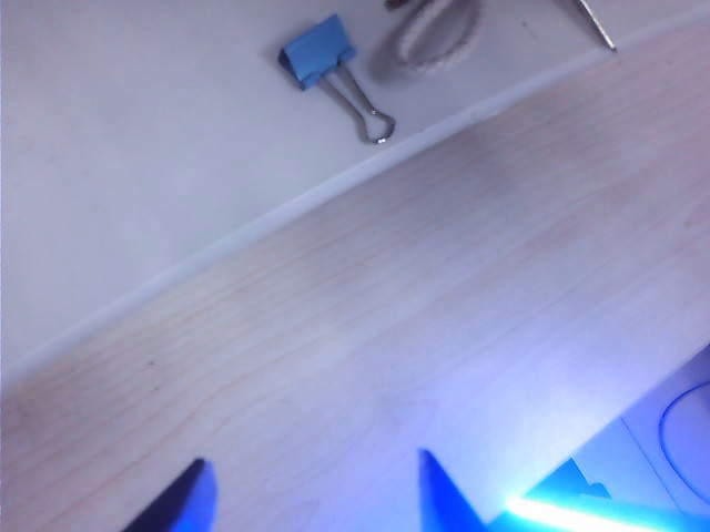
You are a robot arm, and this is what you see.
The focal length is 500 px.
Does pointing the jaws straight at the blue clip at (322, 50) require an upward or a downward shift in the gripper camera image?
Up

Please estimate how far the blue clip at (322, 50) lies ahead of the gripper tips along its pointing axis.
13.7 cm

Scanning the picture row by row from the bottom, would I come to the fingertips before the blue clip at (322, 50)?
Yes

